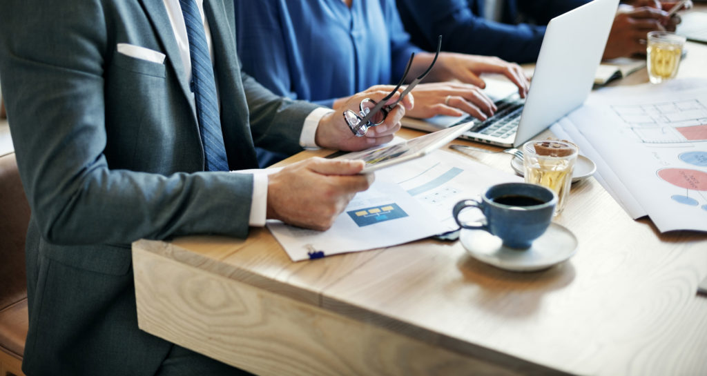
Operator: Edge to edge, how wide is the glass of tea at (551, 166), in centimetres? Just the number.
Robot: 7.6
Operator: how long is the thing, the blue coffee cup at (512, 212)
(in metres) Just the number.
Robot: 0.117
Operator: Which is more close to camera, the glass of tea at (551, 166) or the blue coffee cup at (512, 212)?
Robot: blue coffee cup
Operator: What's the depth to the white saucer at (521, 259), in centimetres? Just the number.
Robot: 109.7
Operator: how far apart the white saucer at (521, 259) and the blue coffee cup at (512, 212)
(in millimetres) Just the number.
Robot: 57
